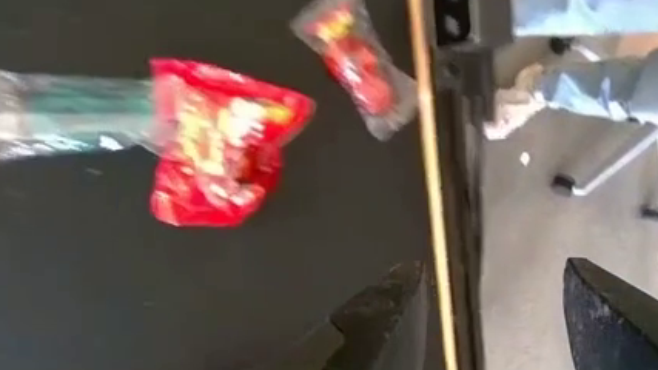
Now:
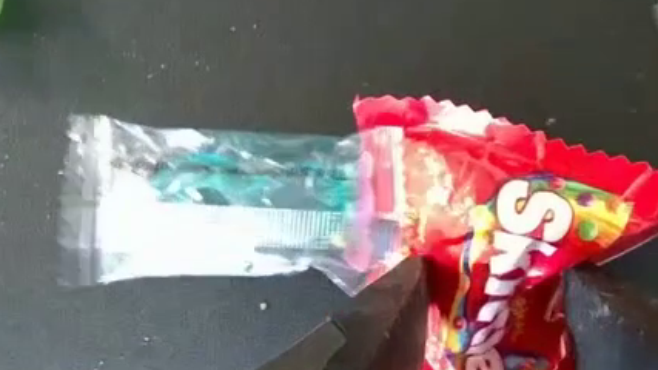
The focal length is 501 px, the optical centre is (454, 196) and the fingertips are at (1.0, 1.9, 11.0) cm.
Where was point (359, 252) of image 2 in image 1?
[158, 135]
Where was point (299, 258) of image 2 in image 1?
[127, 139]
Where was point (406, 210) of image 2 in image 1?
[182, 114]
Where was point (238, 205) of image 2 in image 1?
[86, 114]
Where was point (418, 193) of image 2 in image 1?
[188, 106]
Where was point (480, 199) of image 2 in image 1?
[220, 108]
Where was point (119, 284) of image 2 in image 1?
[8, 159]
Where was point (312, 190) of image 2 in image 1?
[128, 106]
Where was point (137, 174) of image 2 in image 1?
[17, 100]
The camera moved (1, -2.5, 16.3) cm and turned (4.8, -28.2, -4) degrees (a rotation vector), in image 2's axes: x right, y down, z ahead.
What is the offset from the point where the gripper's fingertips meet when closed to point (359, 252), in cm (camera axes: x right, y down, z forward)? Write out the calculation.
In image 1: (158, 135)
Lens distortion: too large to triangulate
Depth ≈ 10.7 cm
Right of the camera = (x - centre x) * depth / focal length = (359 - 454) * 10.7 / 501 = -2.0 cm
Down from the camera = (y - centre y) * depth / focal length = (252 - 196) * 10.7 / 501 = 1.2 cm
Offset = (right, down, depth) - fingertips = (-2.0, 1.2, 10.7) - (1.0, 1.9, 11.0) = (-3.0, -0.7, -0.3) cm
Between the fingers? maybe
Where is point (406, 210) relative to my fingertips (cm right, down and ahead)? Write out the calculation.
In image 1: (182, 114)
Lens distortion: small
Corrected for the turn = (182, 114) rotated by (-4.8, 28.2, 4) degrees = (457, 156)
Disparity in y = 156 - 210 = -54 px
Pixels from centre = 156 - 196 = -40 px
Depth = (focal length * move down - pixels from centre * move ahead) / disparity = (501 * (-2.5) - (-40) * 16.3) / (-54) = (-1252.5 - (-652)) / (-54) = -600.5 / (-54) = 11.1 cm
Right of the camera = (x - centre x) * depth / focal length = (406 - 454) * 11.1 / 501 = -1.1 cm
Down from the camera = (y - centre y) * depth / focal length = (210 - 196) * 11.1 / 501 = 0.3 cm
Offset = (right, down, depth) - fingertips = (-1.1, 0.3, 11.1) - (1.0, 1.9, 11.0) = (-2.1, -1.6, 0.1) cm
Between the fingers? maybe
